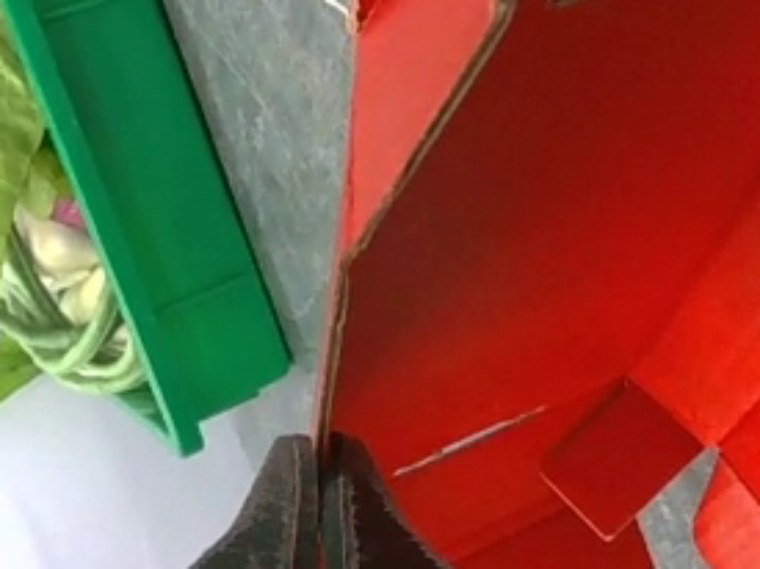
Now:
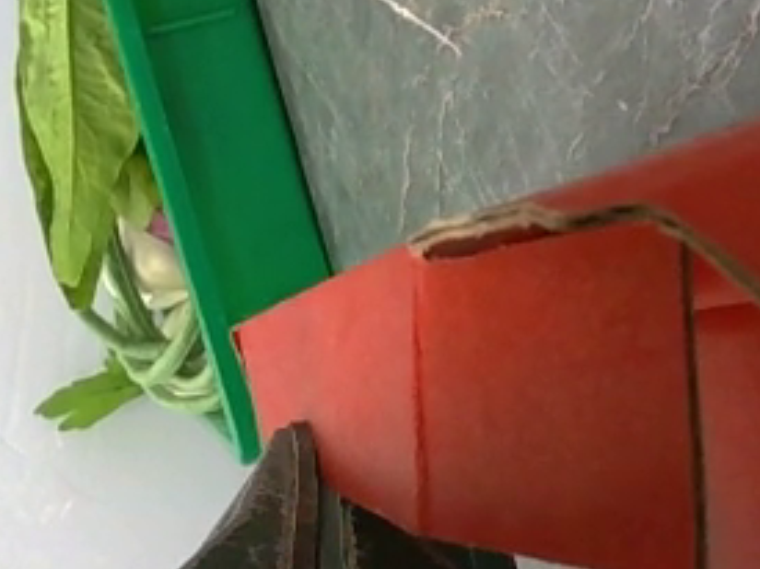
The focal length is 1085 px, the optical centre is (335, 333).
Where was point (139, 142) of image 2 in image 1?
[45, 135]
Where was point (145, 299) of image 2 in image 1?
[46, 284]
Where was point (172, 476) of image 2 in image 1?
[78, 451]
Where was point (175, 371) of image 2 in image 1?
[90, 358]
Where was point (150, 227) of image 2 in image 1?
[54, 215]
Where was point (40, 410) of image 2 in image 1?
out of view
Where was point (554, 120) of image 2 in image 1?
hidden
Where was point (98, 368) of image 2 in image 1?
out of view
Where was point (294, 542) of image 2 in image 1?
on the gripper
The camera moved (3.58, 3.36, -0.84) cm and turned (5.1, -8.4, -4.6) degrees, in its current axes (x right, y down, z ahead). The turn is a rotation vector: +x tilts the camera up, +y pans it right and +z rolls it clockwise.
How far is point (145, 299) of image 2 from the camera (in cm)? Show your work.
In image 1: (46, 284)
Lens distortion: small
Without the rotation = (46, 284) rotated by (-5.1, 8.4, 4.6) degrees = (212, 365)
Parallax in x = 212 − 145 = 67 px
Pixels from centre = 212 − 335 = -123 px
Depth = (focal length × move right − pixels from centre × move ahead) ÷ parallax = (1085 × 3.58 − (-123) × (-0.84)) ÷ 67 = (3884.3 − 103.32) ÷ 67 = 3780.98 ÷ 67 = 56.4 cm
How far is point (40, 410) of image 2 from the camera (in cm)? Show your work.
In image 1: out of view, so can't triangulate
Depth ≈ 68.6 cm
